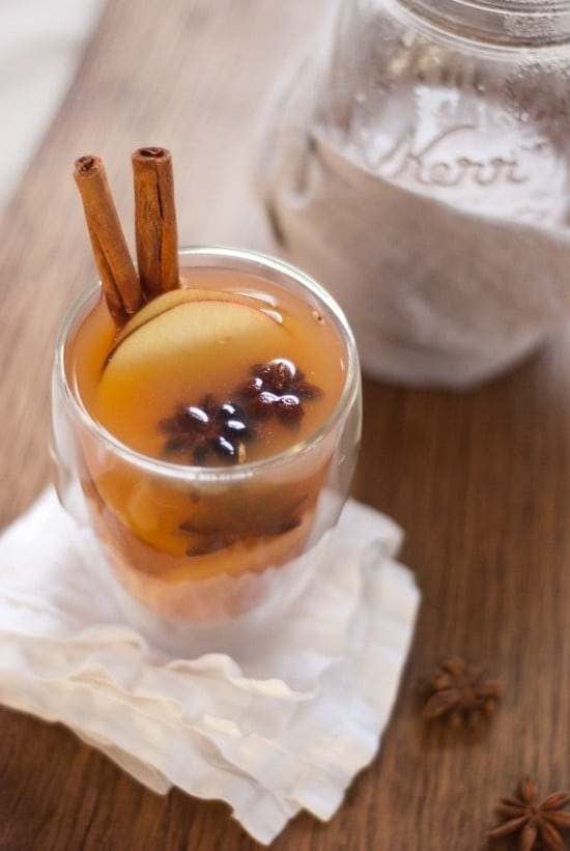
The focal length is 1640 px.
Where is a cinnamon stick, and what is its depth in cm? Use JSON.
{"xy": [107, 239], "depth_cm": 44.0}
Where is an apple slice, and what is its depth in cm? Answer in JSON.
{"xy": [180, 364], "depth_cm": 43.9}
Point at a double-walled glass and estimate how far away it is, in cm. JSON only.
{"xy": [207, 506], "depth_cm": 42.9}
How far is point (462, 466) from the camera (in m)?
0.55
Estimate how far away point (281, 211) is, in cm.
53.9
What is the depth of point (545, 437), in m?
0.57
